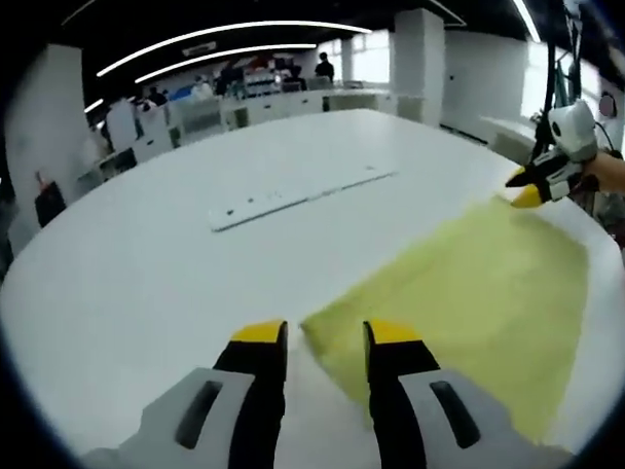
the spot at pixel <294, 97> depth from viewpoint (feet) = 6.3
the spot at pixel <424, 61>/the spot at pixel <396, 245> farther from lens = spot at pixel <424, 61>
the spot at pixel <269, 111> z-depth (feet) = 6.2
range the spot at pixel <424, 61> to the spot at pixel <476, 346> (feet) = 14.5
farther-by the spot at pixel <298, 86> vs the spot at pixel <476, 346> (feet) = 10.9
